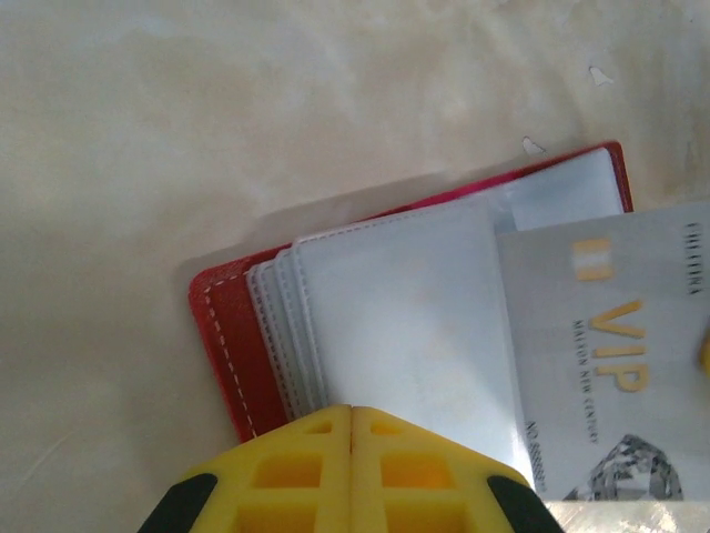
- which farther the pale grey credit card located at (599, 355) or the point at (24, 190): The pale grey credit card located at (599, 355).
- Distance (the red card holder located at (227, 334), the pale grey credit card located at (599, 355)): 3.5 inches.
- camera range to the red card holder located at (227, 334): 3.5 inches.
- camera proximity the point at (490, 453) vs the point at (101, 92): The point at (101, 92).
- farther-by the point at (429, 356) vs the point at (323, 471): 1.4 inches.
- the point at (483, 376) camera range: 4.3 inches.
